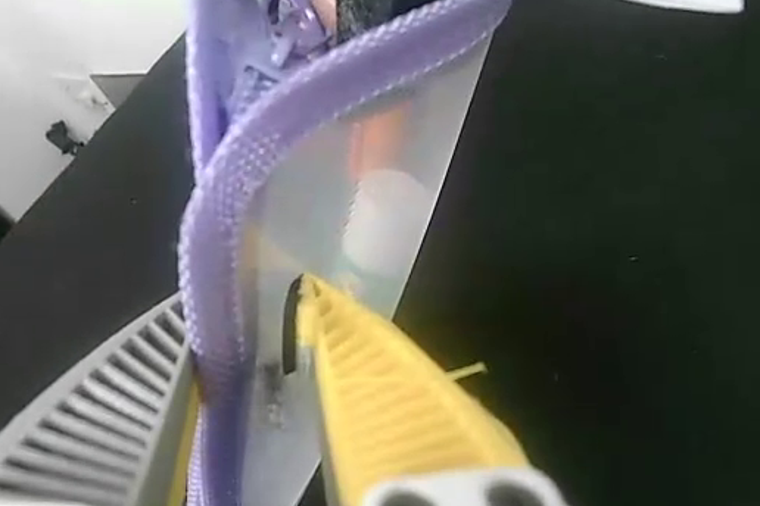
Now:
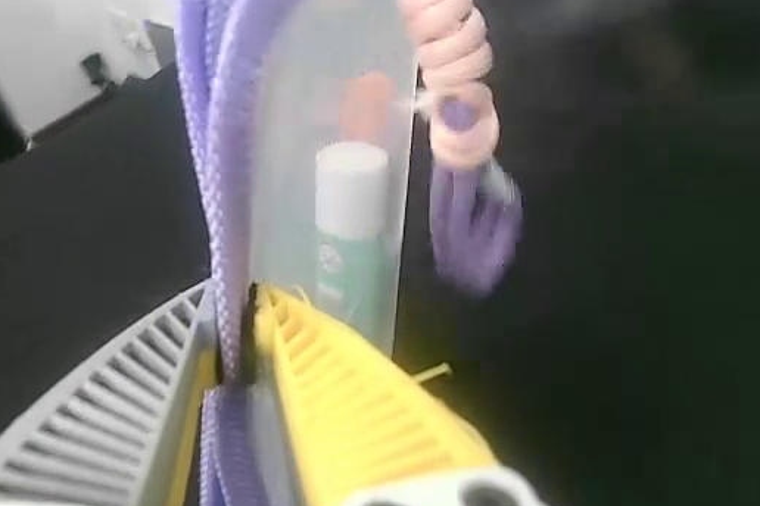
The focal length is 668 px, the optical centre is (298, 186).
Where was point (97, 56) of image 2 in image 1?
[61, 124]
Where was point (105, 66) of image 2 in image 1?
[69, 130]
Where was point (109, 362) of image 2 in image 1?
on the gripper
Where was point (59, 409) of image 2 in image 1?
on the gripper
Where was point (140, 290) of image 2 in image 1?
hidden
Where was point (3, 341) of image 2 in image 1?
hidden
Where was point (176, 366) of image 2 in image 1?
on the gripper
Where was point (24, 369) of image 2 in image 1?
hidden
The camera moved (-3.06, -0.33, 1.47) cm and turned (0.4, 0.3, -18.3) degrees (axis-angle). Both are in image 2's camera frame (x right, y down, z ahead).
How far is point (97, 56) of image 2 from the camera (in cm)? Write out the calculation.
Same point in image 1: (61, 124)
Lens distortion: small
With the camera's turn undone = (61, 124) rotated by (-0.4, -0.3, 18.3) degrees = (88, 57)
Parallax in x = 88 − 97 = -9 px, too small to triangulate
Depth ≈ 171.7 cm
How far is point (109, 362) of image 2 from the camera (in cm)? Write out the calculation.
Same point in image 1: it moves with the camera, so can't triangulate
Depth ≈ 10.4 cm
